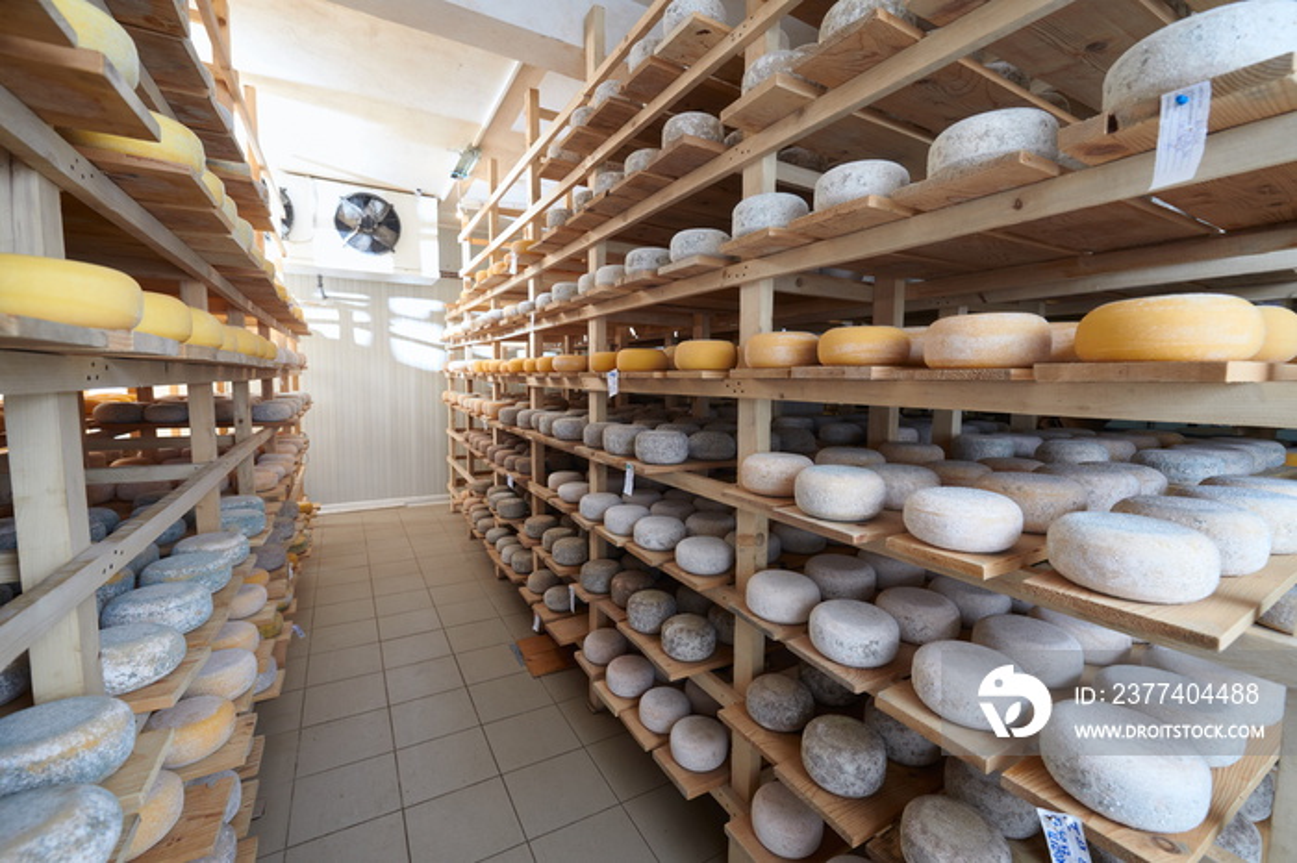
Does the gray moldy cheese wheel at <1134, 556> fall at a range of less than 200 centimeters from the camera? yes
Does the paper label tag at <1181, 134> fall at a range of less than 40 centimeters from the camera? no
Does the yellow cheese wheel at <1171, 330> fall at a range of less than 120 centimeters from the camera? yes
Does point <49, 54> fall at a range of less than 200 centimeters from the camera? yes
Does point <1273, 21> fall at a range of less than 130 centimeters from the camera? yes
